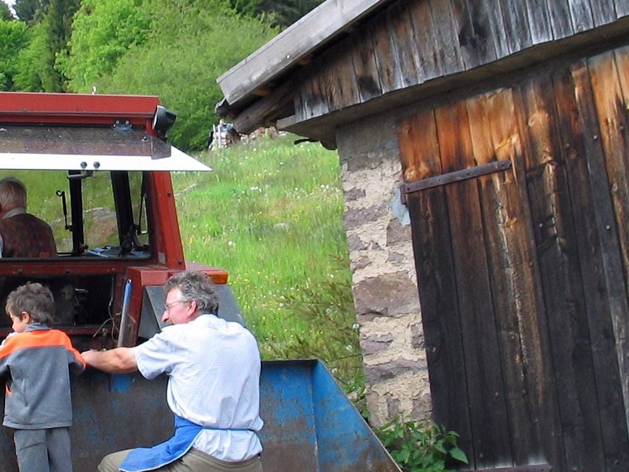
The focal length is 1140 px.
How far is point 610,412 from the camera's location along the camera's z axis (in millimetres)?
5891

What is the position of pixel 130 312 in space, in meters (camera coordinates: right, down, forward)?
(-0.93, 0.39, 5.74)

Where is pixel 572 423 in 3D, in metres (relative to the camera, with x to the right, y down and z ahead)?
(1.34, 0.97, 6.04)

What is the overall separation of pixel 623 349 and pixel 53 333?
9.36 feet

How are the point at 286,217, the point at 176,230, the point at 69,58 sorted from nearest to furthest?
the point at 176,230 → the point at 286,217 → the point at 69,58

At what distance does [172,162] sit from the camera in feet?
18.8

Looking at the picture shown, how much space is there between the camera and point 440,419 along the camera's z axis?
21.6ft

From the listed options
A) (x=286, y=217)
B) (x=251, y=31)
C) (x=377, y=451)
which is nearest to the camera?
(x=377, y=451)

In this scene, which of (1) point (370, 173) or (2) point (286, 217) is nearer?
(1) point (370, 173)

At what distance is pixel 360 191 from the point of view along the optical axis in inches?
275

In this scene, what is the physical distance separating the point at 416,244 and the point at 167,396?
2.27m

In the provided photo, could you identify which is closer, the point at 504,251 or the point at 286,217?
the point at 504,251

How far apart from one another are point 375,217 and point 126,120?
5.84 feet

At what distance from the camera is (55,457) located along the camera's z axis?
4643 millimetres

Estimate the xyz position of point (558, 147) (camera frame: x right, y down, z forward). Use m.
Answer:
(1.29, -0.47, 6.10)

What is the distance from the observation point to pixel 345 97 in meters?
6.70

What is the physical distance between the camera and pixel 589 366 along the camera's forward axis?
597cm

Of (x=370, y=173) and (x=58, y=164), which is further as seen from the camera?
(x=370, y=173)

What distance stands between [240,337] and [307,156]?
19393 mm

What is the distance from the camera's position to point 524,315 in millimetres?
6235

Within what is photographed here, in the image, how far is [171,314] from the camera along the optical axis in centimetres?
473

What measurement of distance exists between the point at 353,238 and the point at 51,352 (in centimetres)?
270

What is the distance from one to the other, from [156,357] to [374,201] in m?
2.58
